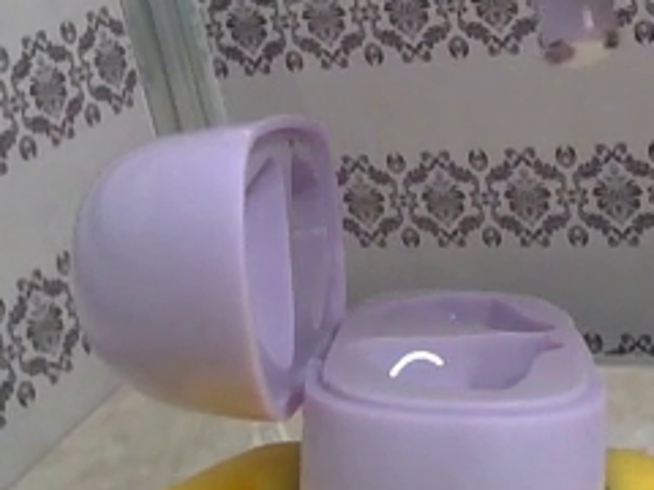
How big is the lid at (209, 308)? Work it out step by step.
Physical size ≈ 2.1 cm
Edges: (209, 129), (209, 412)
Size in pixels = 412 − 129 = 283 px
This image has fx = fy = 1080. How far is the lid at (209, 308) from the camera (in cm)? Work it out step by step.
Depth = focal length × physical size ÷ size in pixels = 1080 × 2.1 ÷ 283 = 8.0 cm
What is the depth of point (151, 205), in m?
0.08
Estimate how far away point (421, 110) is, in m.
0.71
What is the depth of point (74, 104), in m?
0.68
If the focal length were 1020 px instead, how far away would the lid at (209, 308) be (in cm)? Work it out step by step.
Depth = focal length × physical size ÷ size in pixels = 1020 × 2.1 ÷ 283 = 7.6 cm
